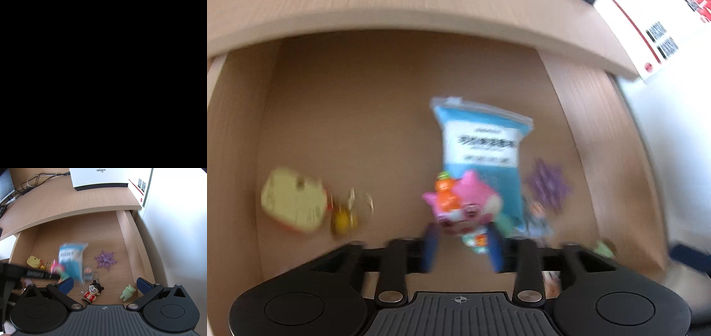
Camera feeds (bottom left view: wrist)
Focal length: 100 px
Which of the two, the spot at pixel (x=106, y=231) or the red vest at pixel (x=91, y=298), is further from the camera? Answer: spot at pixel (x=106, y=231)
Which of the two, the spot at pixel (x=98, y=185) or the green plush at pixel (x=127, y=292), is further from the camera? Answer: spot at pixel (x=98, y=185)
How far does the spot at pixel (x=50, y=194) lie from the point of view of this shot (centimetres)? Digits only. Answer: 30.6
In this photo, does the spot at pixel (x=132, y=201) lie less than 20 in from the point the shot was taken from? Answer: Yes.
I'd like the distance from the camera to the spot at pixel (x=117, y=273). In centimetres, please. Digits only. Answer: 27.2
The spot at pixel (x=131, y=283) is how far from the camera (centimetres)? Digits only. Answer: 25.8
